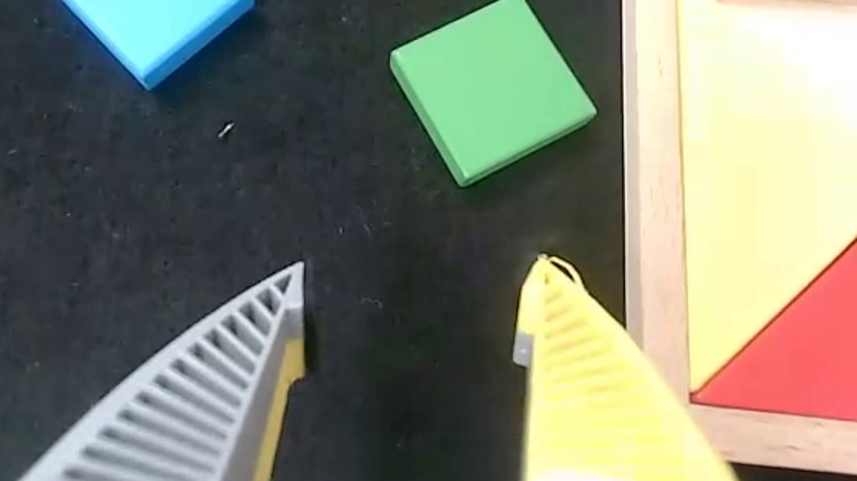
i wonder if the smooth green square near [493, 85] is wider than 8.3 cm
No.
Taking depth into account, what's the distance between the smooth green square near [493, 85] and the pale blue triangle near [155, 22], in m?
0.080
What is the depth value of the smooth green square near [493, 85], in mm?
159
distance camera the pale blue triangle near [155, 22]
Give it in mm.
163
